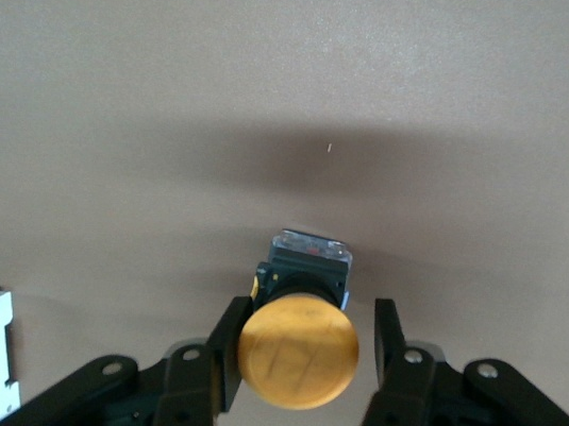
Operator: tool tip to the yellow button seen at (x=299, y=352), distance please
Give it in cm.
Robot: Distance is 3.8 cm.
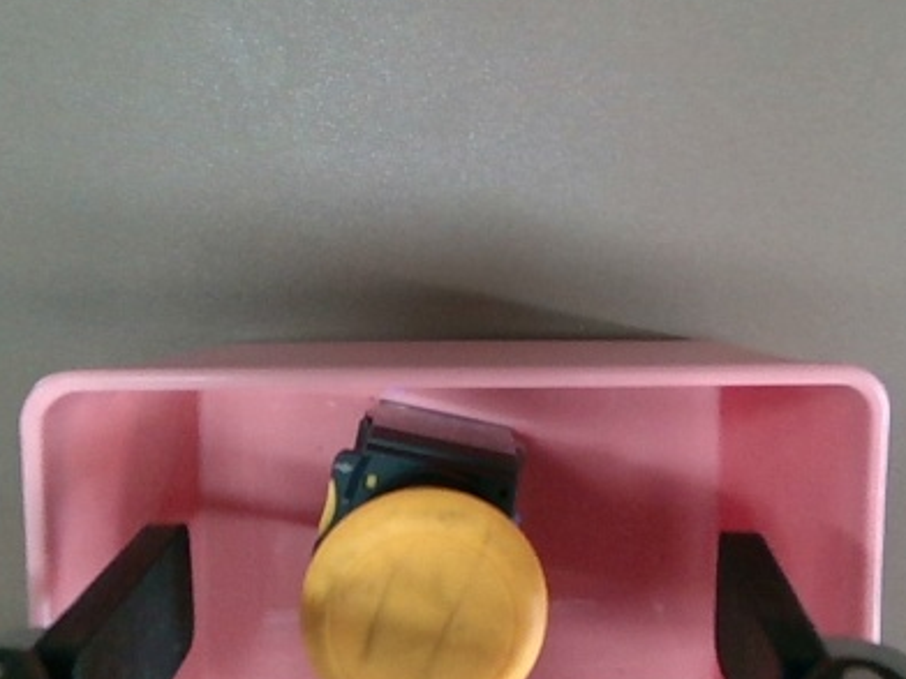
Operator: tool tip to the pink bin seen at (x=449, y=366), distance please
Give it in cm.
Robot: Distance is 3.4 cm.
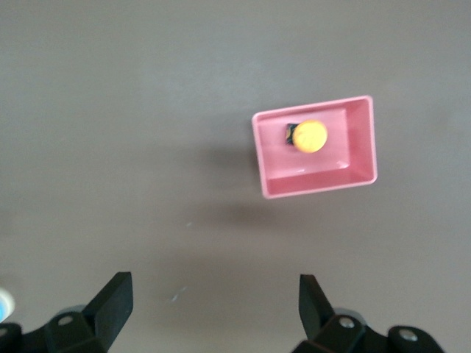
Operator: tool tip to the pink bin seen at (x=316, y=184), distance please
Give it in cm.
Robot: Distance is 25.5 cm.
